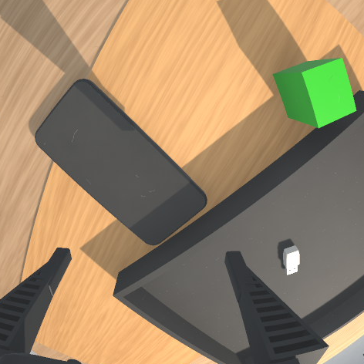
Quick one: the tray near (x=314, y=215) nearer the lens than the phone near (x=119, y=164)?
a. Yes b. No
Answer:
b
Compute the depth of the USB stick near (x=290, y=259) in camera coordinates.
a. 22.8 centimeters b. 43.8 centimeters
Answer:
a
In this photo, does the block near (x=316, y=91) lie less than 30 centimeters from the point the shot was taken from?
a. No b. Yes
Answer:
b
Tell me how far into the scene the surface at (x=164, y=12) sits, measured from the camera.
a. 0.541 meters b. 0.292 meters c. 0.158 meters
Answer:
c
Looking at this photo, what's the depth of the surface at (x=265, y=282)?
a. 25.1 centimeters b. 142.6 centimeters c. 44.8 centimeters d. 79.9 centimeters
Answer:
a
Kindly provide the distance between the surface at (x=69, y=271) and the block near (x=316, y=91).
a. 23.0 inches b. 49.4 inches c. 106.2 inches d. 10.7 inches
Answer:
d
